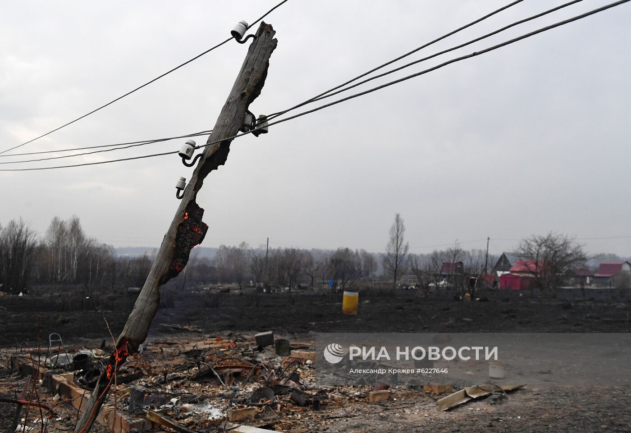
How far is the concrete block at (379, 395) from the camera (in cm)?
800.8
